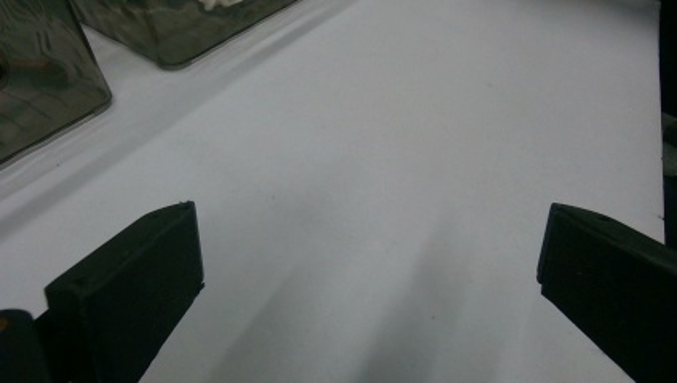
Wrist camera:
the spot at pixel (626,120) z distance from camera: 22 centimeters
the spot at pixel (323,144) z distance from camera: 18 centimeters
the spot at pixel (554,176) z distance from camera: 19 centimeters
the spot at pixel (102,200) z distance from camera: 14 centimeters
